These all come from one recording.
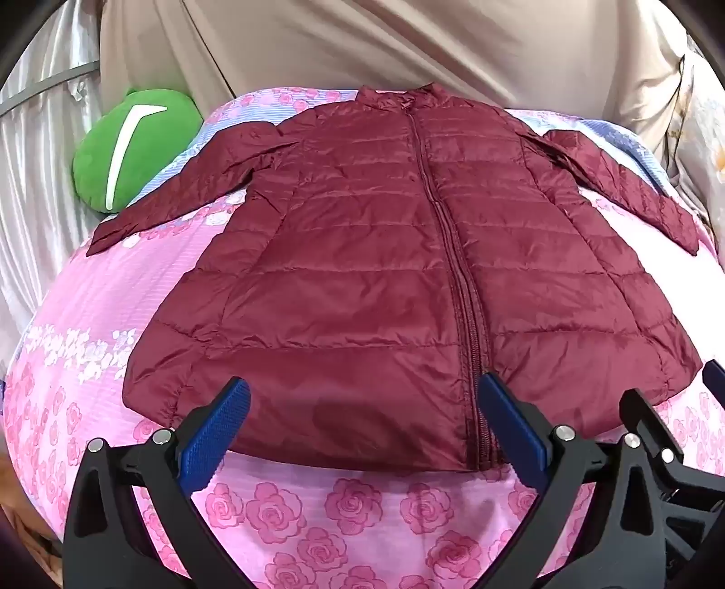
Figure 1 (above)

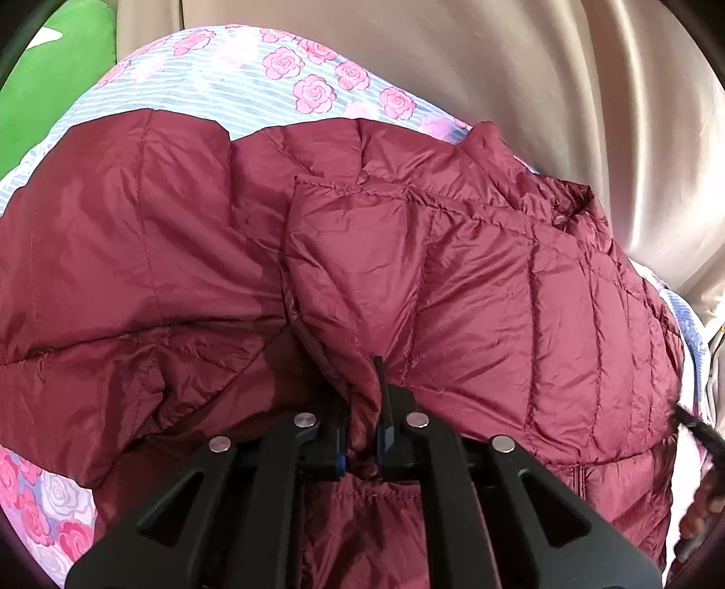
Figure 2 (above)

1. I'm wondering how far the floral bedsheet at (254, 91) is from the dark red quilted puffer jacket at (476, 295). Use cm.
23.7
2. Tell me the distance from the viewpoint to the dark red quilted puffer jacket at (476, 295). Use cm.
14.5
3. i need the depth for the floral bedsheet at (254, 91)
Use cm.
17.7
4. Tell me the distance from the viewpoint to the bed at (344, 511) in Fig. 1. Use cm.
12.3
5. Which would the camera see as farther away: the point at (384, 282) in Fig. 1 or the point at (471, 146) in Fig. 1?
point at (471, 146) in Fig. 1
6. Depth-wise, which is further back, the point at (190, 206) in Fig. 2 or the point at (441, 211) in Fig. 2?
point at (441, 211) in Fig. 2
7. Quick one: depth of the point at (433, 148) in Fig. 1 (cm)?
37.6
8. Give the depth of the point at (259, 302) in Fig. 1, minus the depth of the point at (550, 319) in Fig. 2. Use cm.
5.3
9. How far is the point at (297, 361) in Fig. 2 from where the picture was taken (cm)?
11.7
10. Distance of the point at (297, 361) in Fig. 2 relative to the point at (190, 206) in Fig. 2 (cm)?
9.2
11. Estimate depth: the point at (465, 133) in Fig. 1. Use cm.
38.3
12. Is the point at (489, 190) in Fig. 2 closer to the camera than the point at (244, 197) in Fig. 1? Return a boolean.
True
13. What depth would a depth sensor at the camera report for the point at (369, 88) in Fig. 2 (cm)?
22.2
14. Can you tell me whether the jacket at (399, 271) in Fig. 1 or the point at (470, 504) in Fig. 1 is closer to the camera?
point at (470, 504) in Fig. 1
